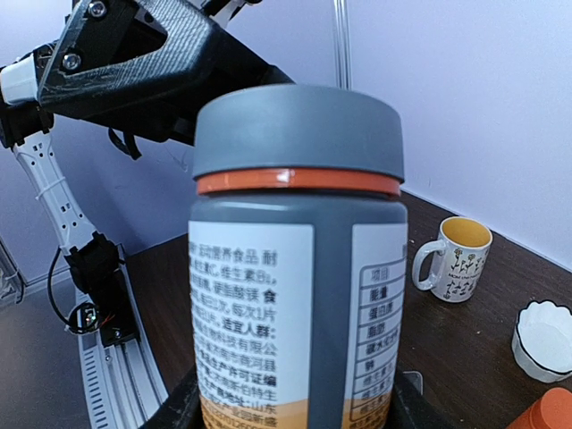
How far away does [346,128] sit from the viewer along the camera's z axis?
0.169ft

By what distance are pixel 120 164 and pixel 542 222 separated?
3.088 feet

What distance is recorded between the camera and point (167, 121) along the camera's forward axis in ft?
0.455

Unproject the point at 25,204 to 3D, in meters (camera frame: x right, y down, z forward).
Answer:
(-0.578, -0.018, 0.485)

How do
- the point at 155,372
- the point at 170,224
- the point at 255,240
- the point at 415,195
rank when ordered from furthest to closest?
the point at 415,195 > the point at 170,224 > the point at 155,372 > the point at 255,240

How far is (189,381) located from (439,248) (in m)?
0.415

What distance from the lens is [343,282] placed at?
0.165ft

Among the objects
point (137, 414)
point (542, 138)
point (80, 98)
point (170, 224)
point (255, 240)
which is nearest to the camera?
point (255, 240)

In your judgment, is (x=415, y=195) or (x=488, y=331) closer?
(x=488, y=331)

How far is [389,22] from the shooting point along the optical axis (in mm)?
659

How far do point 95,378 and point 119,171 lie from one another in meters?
0.438

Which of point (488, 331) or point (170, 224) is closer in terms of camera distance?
point (488, 331)

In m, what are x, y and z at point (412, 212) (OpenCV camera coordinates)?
(0.296, 0.000, 0.697)

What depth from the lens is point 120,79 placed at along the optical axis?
2.71 inches

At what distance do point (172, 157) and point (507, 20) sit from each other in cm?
80.5

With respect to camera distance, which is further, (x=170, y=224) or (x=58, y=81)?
(x=170, y=224)

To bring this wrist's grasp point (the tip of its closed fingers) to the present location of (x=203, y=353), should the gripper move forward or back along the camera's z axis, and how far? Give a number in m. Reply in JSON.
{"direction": "back", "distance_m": 0.033}

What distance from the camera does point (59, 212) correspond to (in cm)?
36.4

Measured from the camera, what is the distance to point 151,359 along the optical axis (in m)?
0.389

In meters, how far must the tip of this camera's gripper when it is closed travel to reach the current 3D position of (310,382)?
0.048

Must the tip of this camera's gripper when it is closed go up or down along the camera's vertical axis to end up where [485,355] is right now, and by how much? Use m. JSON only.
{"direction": "down", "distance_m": 0.152}

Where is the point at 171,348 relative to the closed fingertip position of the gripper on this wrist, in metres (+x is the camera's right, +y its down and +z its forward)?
(-0.185, 0.154, 0.319)

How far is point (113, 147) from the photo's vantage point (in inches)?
22.69

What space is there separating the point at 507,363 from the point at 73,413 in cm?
62.8

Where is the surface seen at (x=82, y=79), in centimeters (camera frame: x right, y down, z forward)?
(-6.5, -4.2, 7.3)

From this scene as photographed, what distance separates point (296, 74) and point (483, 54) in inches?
19.12

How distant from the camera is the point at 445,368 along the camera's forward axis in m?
0.341
